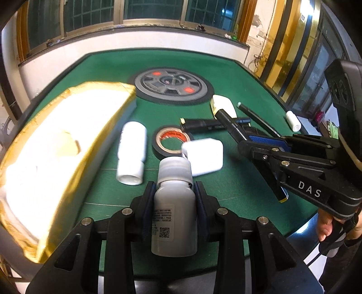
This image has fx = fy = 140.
Estimate, in the real 3D scene, the distance from the surface at column 126, row 126 to the tabletop at column 238, row 187. [centimeters] Just the number.
Answer:
17.7
Estimate, in the real 3D scene, the distance from the surface at column 197, row 174 to the grey bottle at column 174, row 217. [centimeters] Just the number.
Answer:
9.0
Estimate, in the real 3D scene, the distance from the surface at column 106, row 144 to the surface at column 144, row 200. [centimeters] Just the number.
Answer:
11.6
Estimate, in the real 3D scene, the distance from the surface at column 154, row 240 to the surface at column 215, row 240. [centimeters] Just the number.
Answer:
4.2
